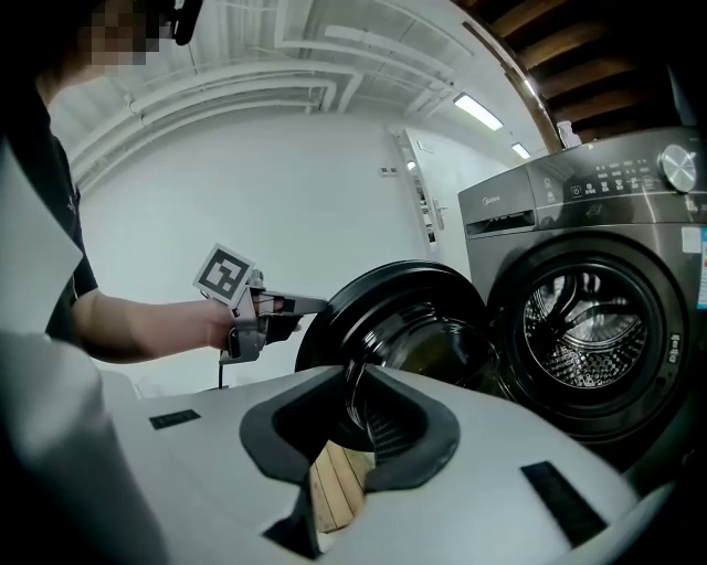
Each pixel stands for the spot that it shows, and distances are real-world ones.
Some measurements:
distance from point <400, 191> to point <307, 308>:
162.3 centimeters
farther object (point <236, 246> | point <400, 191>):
point <400, 191>
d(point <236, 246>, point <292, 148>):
92.6 centimeters
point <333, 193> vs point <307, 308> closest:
point <307, 308>
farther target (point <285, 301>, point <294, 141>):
point <294, 141>
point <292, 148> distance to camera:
111.4 centimeters
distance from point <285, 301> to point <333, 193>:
128.5 centimeters
